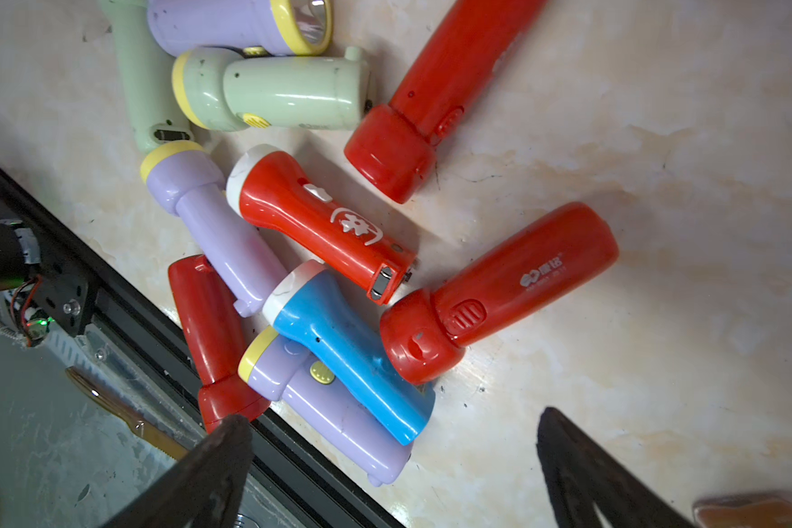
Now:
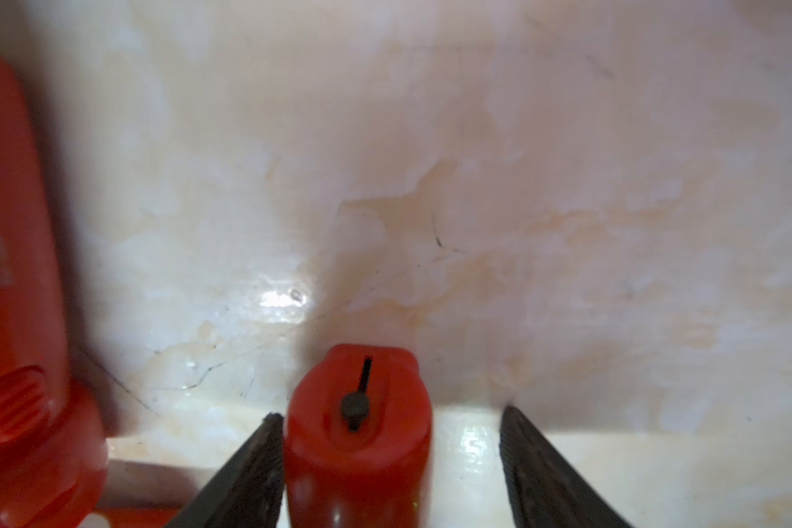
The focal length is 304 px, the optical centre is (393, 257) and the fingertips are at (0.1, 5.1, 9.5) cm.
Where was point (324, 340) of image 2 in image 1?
[568, 189]
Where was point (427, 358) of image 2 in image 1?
[617, 228]
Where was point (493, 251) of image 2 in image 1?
[690, 183]
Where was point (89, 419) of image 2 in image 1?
[416, 174]
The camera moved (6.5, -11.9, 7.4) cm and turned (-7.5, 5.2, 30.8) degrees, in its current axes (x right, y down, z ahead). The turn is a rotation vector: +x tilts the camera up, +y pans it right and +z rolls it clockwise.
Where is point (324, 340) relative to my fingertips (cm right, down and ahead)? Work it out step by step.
In image 1: (568, 189)
Lens distortion: small
Without the rotation = (568, 189) rotated by (7.5, -5.2, -30.8) degrees = (473, 76)
Disparity in y = 76 − 340 = -264 px
Pixels from centre = 76 − 257 = -181 px
Depth = (focal length × move down − pixels from centre × move ahead) / disparity = (304 × (-11.9) − (-181) × 7.4) / (-264) = (-3617.6 − (-1339.4)) / (-264) = -2278.2 / (-264) = 8.6 cm
Right of the camera ≈ -2.0 cm
Down from the camera ≈ 2.2 cm
Offset = (right, down, depth) − fingertips = (-2.0, 2.2, 8.6) − (0.1, 5.1, 9.5) = (-2.1, -2.9, -0.9) cm
Between the fingers? no
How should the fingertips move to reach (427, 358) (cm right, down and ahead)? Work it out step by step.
In image 1: (617, 228)
Lens distortion: small
Without the rotation = (617, 228) rotated by (7.5, -5.2, -30.8) degrees = (532, 88)
Disparity in y = 88 − 358 = -270 px
Pixels from centre = 88 − 257 = -169 px
Depth = (focal length × move down − pixels from centre × move ahead) / disparity = (304 × (-11.9) − (-169) × 7.4) / (-270) = (-3617.6 − (-1250.6)) / (-270) = -2367 / (-270) = 8.8 cm
Right of the camera ≈ 1.0 cm
Down from the camera ≈ 2.7 cm
Offset = (right, down, depth) − fingertips = (1.0, 2.7, 8.8) − (0.1, 5.1, 9.5) = (0.9, -2.4, -0.7) cm
Between the fingers? no
